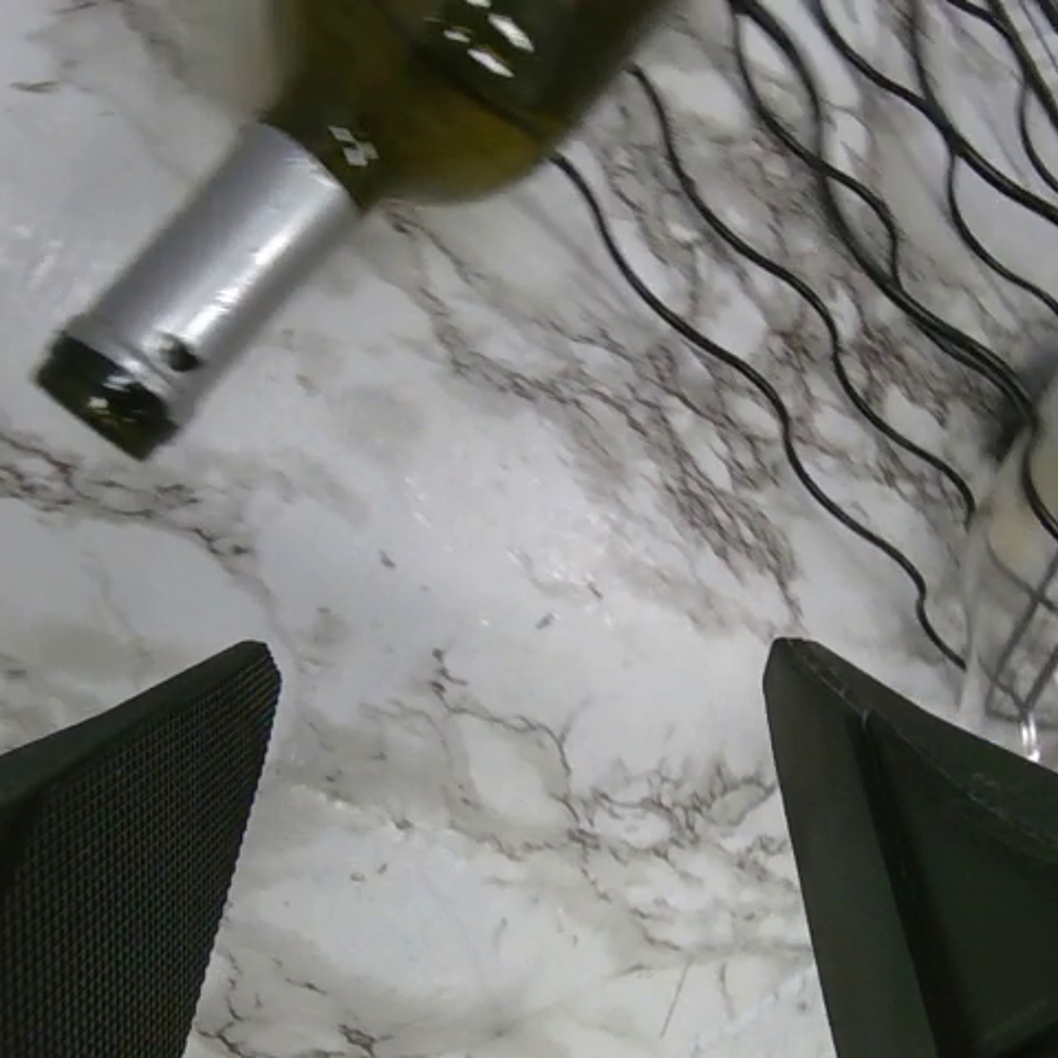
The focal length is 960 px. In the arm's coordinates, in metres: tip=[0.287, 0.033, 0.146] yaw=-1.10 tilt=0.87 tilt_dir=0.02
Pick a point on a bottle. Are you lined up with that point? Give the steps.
Bottle: at (441, 89)
Where the gripper would land if lowered straight down: (319, 561)
Offset right in the image ~ 0.011 m
Offset up in the image ~ 0.105 m
Image right, in the arm's axes = (cos(yaw), sin(yaw)) = (cos(-1.10), sin(-1.10)) = (0.454, -0.891)
Image up, in the arm's axes = (-sin(yaw), cos(yaw)) = (0.891, 0.454)
Move = offset right * image right + offset up * image up = 0.011 * (0.454, -0.891) + 0.105 * (0.891, 0.454) = (0.099, 0.038) m
Goal = tip + move = (0.287, 0.033) + (0.099, 0.038) = (0.386, 0.071) m
Distance to move = sqrt(0.099**2 + 0.038**2) = 0.106 m
Lined up (within 0.02 m)? 0.106 >= 0.02, so no
